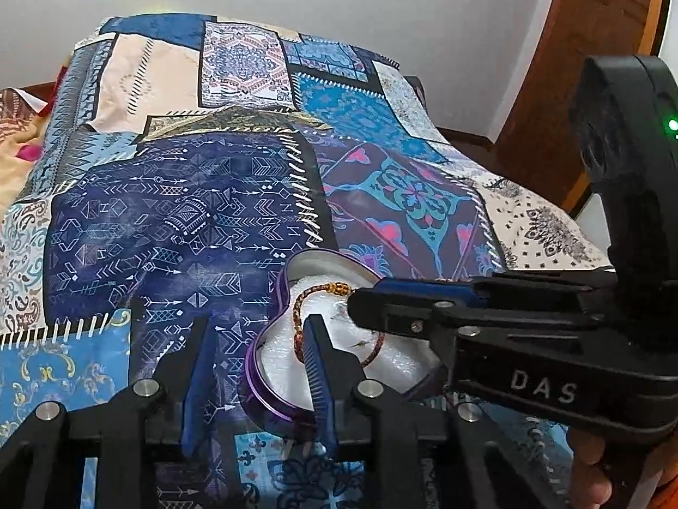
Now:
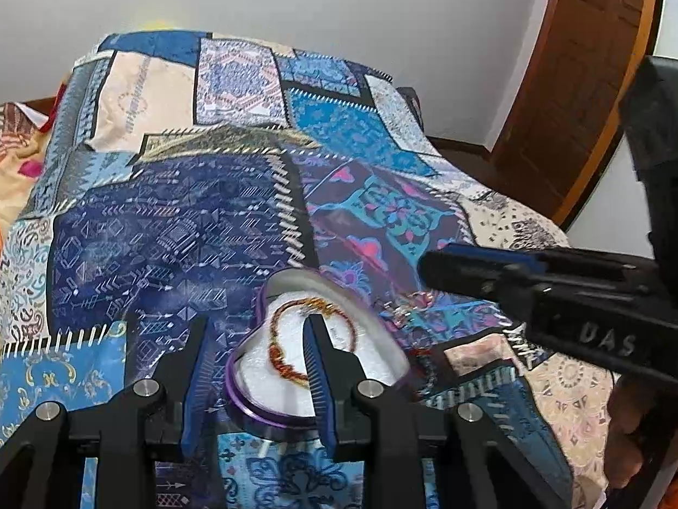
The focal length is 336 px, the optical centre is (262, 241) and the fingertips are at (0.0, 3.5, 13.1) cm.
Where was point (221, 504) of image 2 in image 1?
out of view
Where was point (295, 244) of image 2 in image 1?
[312, 225]
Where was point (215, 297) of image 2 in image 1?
[228, 281]
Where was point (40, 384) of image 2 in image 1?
[36, 379]
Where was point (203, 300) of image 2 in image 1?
[215, 285]
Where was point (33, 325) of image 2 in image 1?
[28, 315]
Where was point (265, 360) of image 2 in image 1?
[288, 350]
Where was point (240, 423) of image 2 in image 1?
[259, 422]
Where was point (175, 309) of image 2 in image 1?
[184, 295]
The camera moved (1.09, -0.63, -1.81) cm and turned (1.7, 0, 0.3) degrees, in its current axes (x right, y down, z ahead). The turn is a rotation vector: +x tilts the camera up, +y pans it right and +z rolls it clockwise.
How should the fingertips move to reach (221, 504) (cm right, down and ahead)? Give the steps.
Match in image 1: out of view, so can't triangulate
Estimated depth ≈ 12.7 cm
Right of the camera ≈ -2.0 cm
Down from the camera ≈ 13.0 cm
From the fingertips = (right, down, depth) − fingertips = (-2.0, 13.0, 12.7) − (0.0, 3.5, 13.1) = (-2.0, 9.5, -0.4) cm
Between the fingers? no
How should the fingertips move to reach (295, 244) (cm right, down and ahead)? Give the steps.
Match in image 1: (312, 225)
Lens distortion: small
Corrected for the turn = (312, 225) rotated by (-1.7, 0, -0.3) degrees = (312, 235)
Shift in x = 312 − 295 = 17 px
Pixels from centre = 312 − 262 = 50 px
Depth = (focal length × move right − pixels from centre × move ahead) / shift = (336 × 1.09 − 50 × (-1.81)) / 17 = (366.24 − (-90.5)) / 17 = 456.74 / 17 = 26.9 cm
Right of the camera = (x − centre x) × depth / focal length = (295 − 262) × 26.9 / 336 = 2.6 cm
Down from the camera = (y − centre y) × depth / focal length = (244 − 241) × 26.9 / 336 = 0.2 cm
From the fingertips = (right, down, depth) − fingertips = (2.6, 0.2, 26.9) − (0.0, 3.5, 13.1) = (2.6, -3.3, 13.8) cm
Between the fingers? no
